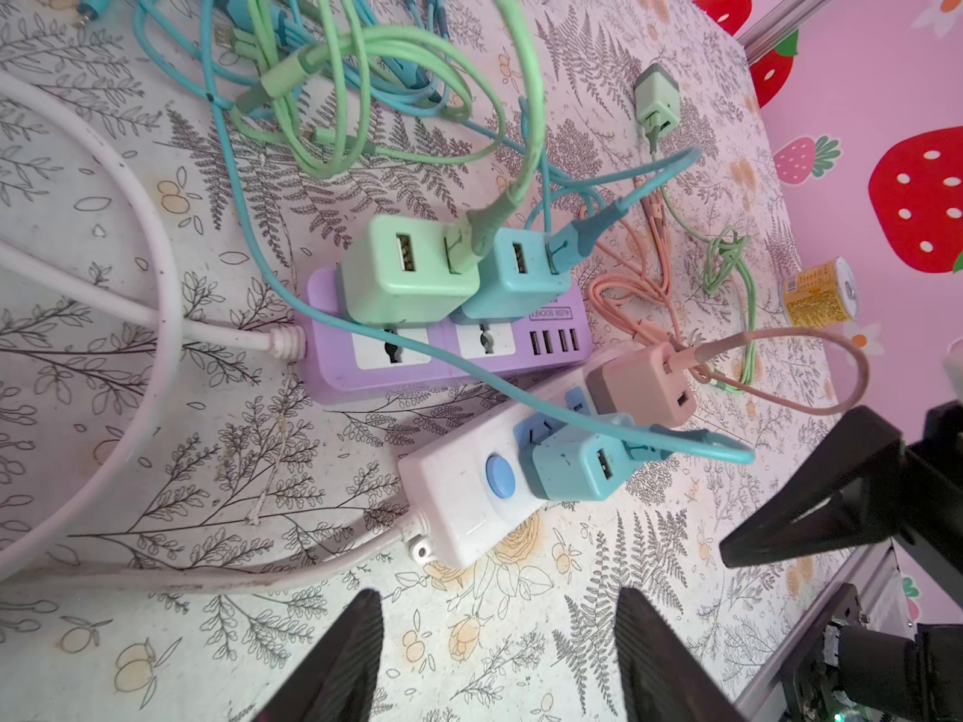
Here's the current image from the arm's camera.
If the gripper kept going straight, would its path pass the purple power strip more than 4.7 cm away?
nope

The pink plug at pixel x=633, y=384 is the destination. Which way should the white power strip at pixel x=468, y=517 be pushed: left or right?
right

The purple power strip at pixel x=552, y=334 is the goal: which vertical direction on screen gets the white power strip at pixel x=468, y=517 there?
up

